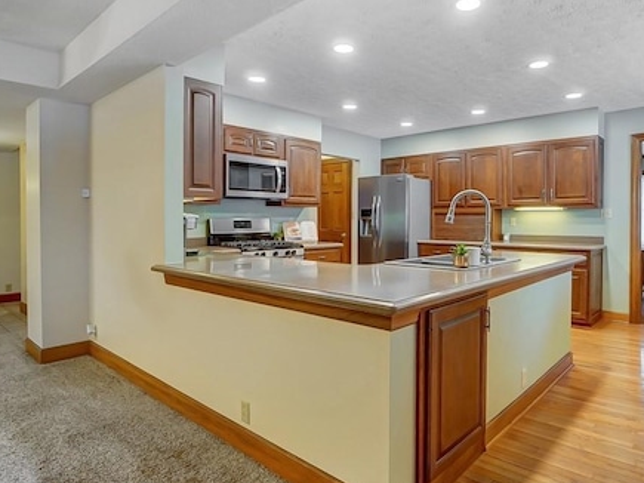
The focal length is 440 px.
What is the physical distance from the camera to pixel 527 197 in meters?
5.11

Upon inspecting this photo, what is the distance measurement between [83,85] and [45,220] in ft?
3.86

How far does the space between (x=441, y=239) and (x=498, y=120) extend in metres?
1.76

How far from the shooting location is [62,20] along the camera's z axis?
2.85 metres

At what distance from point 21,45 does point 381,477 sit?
359 centimetres

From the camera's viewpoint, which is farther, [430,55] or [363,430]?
[430,55]

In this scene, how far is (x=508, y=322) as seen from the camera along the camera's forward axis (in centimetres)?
239

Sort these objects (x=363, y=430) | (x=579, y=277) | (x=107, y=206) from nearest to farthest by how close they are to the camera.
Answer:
1. (x=363, y=430)
2. (x=107, y=206)
3. (x=579, y=277)

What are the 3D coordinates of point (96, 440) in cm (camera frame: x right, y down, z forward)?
(-117, 104, 253)

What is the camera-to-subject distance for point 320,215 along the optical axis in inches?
256

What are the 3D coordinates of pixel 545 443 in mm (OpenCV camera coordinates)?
(1175, 1058, 2243)

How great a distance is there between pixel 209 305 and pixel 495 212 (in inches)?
170

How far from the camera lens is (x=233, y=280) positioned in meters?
2.22

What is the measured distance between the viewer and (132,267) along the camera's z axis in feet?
10.9

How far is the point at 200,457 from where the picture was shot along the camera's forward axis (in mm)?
2287

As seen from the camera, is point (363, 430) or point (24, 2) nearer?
point (363, 430)

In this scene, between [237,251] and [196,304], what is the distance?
1.80 metres

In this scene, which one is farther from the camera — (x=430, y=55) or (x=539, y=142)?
(x=539, y=142)

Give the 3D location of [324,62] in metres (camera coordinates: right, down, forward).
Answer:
(0.04, -1.40, 3.45)

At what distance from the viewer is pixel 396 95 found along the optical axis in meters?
4.27

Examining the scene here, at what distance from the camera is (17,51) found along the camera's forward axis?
3302 millimetres

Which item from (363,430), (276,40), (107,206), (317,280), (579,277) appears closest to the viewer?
(363,430)

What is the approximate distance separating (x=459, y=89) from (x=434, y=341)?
9.96 ft
